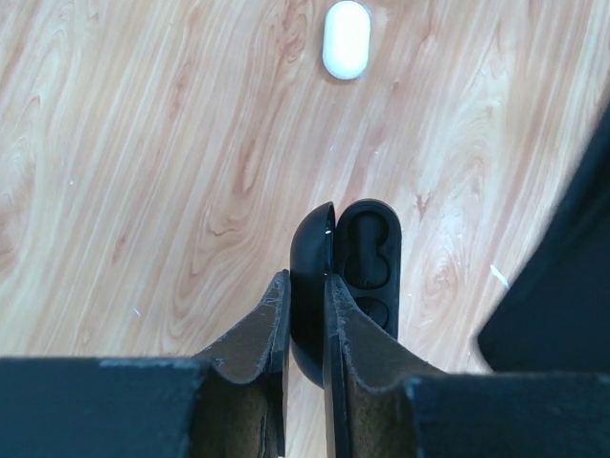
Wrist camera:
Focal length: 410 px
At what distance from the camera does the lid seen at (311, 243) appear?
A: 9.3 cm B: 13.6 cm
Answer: B: 13.6 cm
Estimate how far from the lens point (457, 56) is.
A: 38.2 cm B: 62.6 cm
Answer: A: 38.2 cm
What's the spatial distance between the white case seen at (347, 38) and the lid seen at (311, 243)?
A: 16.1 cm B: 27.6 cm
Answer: B: 27.6 cm
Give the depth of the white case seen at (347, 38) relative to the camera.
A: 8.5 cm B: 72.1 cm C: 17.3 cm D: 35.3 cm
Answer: D: 35.3 cm
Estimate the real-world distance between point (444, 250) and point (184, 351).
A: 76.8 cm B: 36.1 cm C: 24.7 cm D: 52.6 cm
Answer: C: 24.7 cm
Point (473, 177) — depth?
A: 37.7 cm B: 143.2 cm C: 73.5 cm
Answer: A: 37.7 cm
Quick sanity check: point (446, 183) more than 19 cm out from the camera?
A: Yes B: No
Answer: A: Yes
